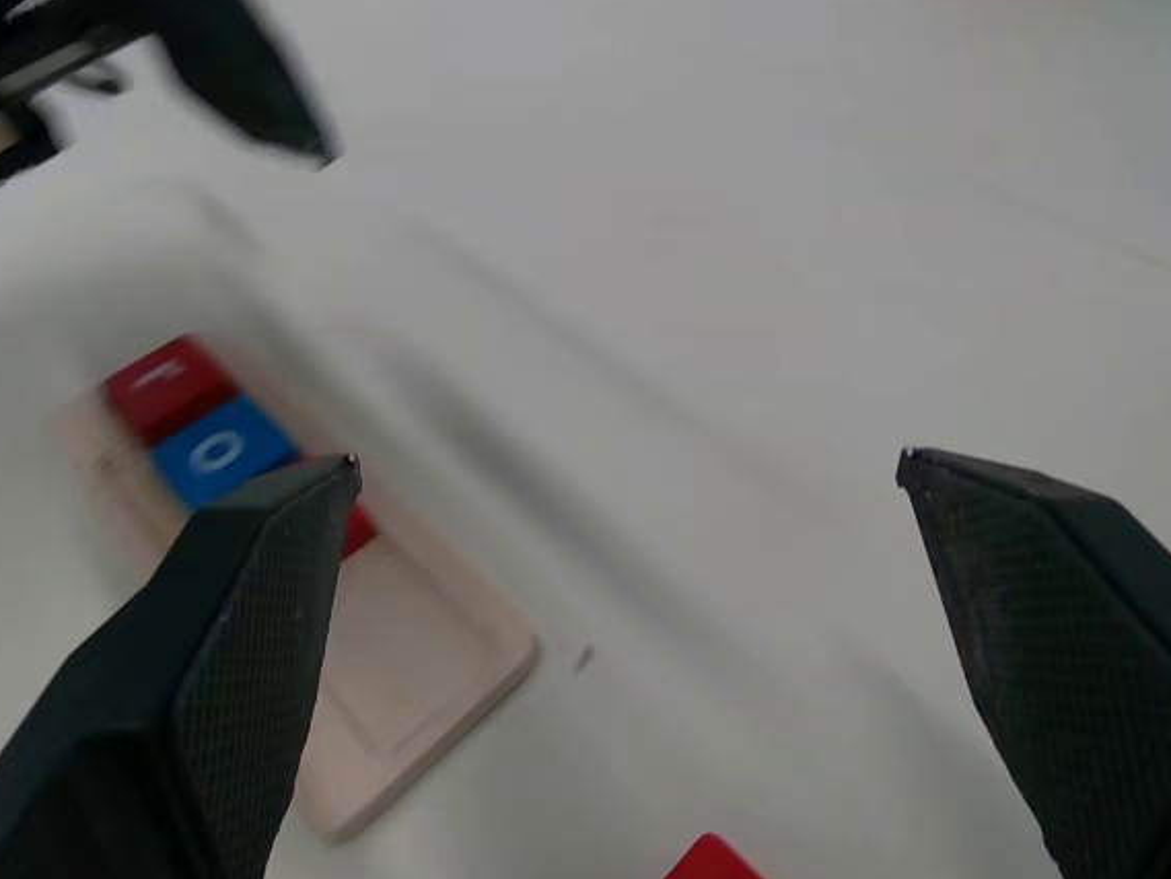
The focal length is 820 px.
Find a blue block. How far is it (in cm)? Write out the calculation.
Pixel: (235, 443)
Opposite edges: (169, 484), (272, 424)
Size in the image = √((272 − 169)² + (484 − 424)²) = 119 px
Real size ≈ 3.0 cm
Distance from the camera = focal length × real size / size in the image = 820 × 3.0 / 119 = 20.7 cm
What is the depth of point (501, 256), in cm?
29.7
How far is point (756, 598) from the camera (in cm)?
19.6
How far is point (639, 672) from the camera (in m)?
0.186
